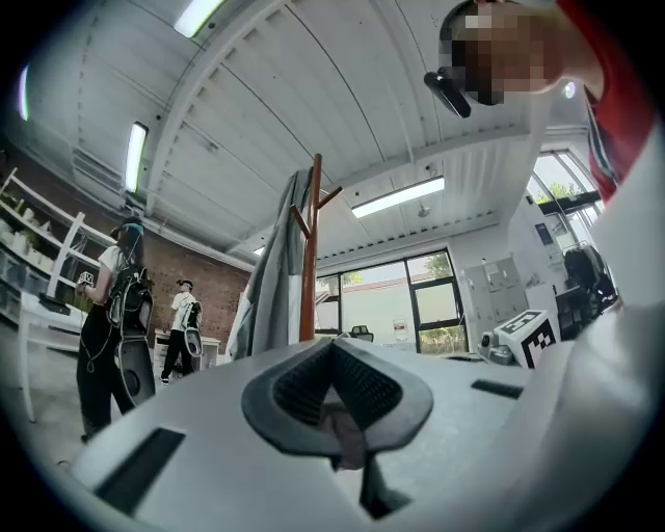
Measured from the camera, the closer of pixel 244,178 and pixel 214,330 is pixel 244,178.
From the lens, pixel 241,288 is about 3.75 metres away.
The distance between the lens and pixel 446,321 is 2.57 metres.
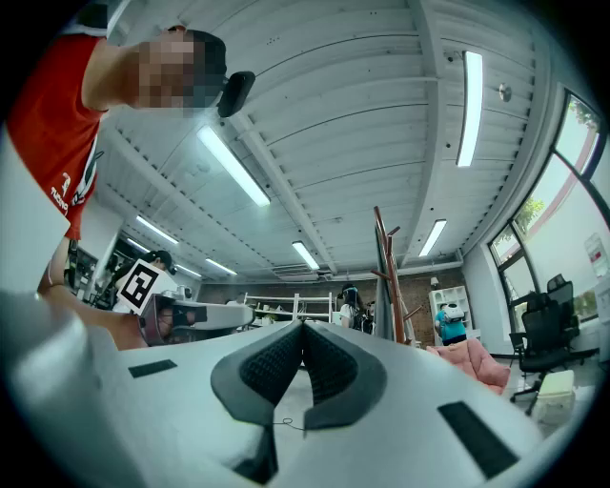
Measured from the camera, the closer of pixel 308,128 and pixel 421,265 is pixel 308,128.
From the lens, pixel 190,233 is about 3.02 metres away.
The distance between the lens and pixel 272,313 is 3.77 metres.
